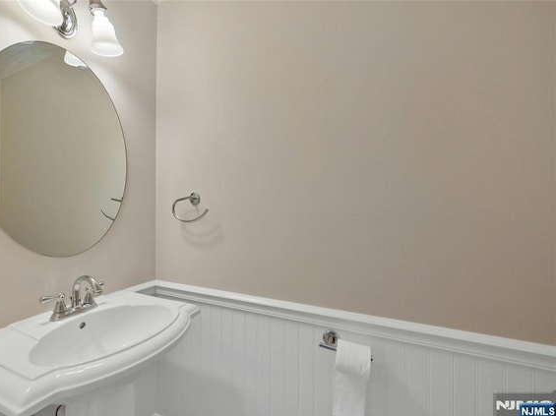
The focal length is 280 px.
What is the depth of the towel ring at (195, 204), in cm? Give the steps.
Edge pixels: (171, 212), (200, 200)
True size ≈ 15.6 cm
Size in the image = √((200 − 171)² + (212 − 200)²) = 31 px
Distance from the camera = focal length × true size ÷ size in the image = 280 × 15.6 ÷ 31 = 140.9 cm
